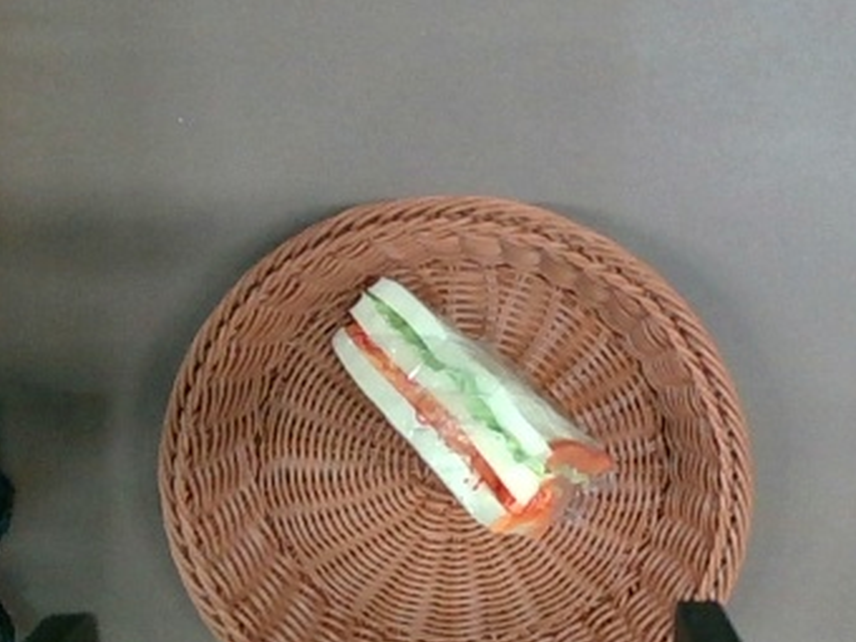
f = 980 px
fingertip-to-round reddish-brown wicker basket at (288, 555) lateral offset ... Left by 4 inches
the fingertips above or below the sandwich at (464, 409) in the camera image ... Below
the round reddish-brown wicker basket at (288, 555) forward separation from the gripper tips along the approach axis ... 14 inches
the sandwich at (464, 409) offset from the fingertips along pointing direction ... 10 inches
